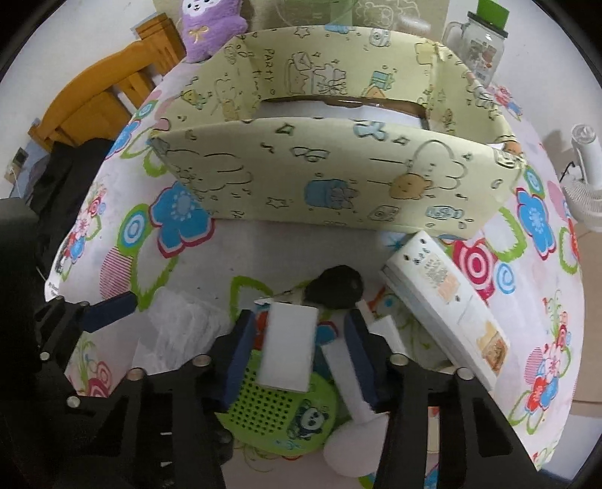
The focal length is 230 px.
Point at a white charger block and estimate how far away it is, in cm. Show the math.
Location: (289, 345)
Endpoints: (262, 343), (314, 351)
Size in pixels = √((314 − 262)² + (351 − 343)²) = 53 px
True size ≈ 2.6 cm
Distance = focal length × true size / size in pixels = 230 × 2.6 / 53 = 11.3 cm
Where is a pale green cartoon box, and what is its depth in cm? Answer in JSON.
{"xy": [338, 187], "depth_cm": 11.3}
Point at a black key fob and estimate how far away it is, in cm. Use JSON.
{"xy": [336, 287], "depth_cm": 15.4}
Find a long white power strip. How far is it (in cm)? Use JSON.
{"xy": [444, 301], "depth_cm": 12.1}
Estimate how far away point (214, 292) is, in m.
0.164
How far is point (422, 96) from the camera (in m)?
0.163
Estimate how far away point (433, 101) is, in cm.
14.9
